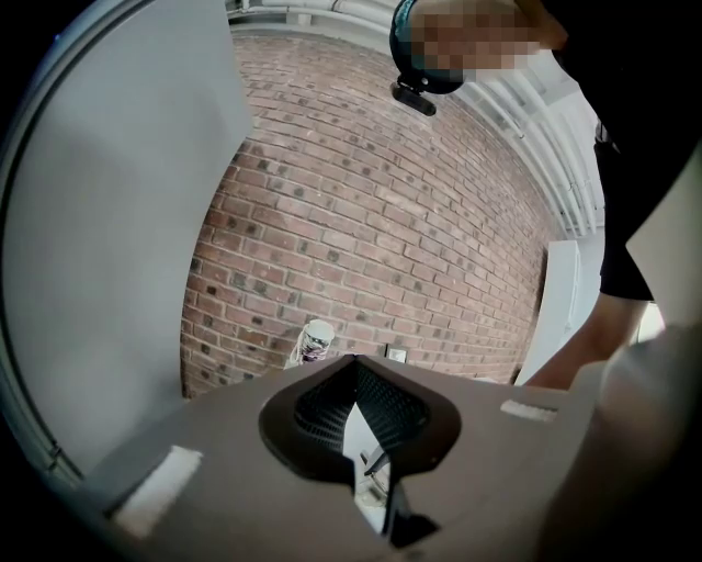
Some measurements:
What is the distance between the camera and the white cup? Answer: 42.9cm
